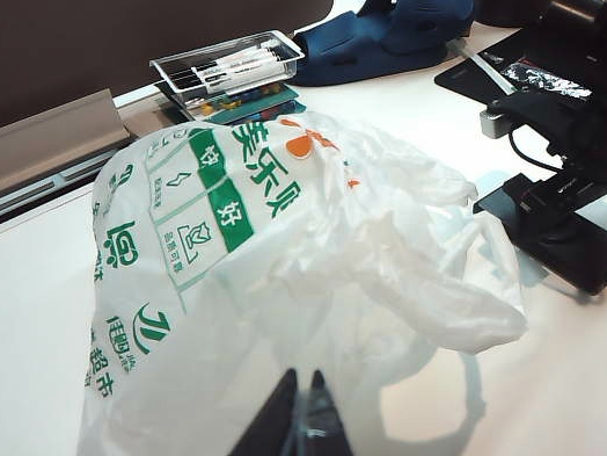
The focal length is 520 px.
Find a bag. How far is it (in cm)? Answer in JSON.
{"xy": [301, 241], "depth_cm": 26.9}
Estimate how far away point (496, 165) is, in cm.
61.8
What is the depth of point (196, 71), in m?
0.669
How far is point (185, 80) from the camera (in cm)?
65.3
